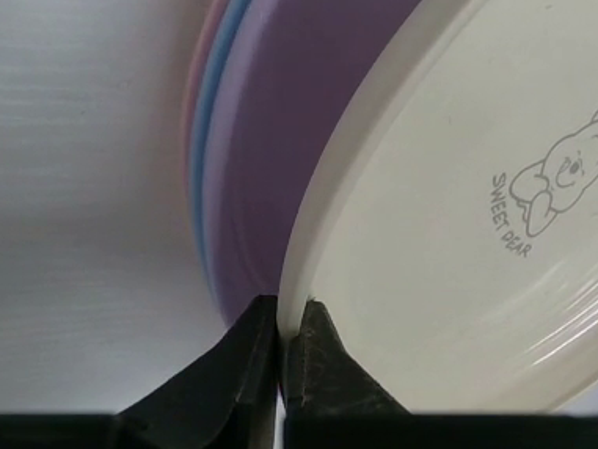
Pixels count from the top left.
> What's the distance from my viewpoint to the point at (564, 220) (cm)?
Depth: 18.8cm.
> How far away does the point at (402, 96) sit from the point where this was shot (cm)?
10.3cm from the camera.
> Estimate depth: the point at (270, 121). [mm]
That's 186mm.
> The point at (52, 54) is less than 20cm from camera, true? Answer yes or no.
Yes
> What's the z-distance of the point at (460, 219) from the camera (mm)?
The depth is 163mm.
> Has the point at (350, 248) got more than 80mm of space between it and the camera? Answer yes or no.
Yes
